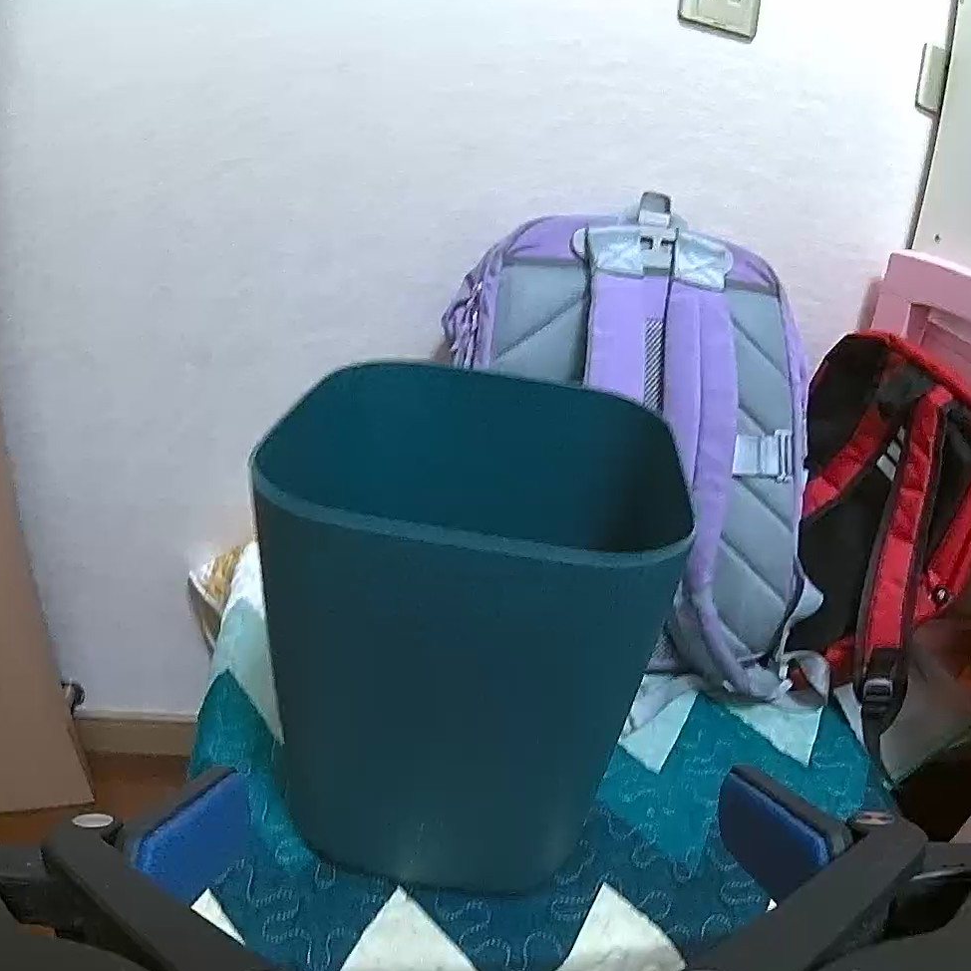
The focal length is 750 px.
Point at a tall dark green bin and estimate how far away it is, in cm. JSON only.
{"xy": [474, 544], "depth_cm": 30.6}
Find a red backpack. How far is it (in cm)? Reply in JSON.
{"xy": [905, 463], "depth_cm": 61.9}
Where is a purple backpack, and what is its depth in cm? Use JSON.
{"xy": [651, 310], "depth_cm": 60.5}
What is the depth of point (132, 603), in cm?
84.0
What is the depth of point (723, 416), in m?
0.60
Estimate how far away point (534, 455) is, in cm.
51.4
